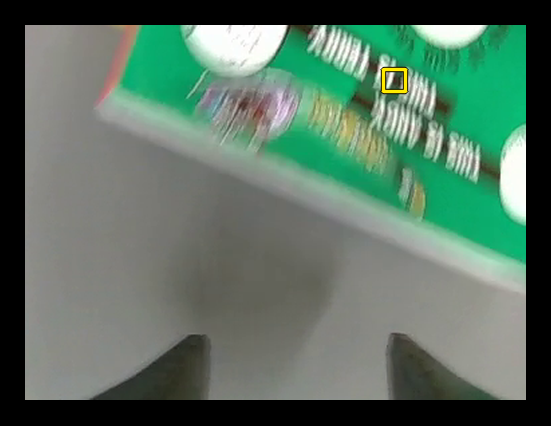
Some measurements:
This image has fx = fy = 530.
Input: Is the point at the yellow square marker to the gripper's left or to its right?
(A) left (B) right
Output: B
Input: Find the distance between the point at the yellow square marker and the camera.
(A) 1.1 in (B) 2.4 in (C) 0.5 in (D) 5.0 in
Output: D
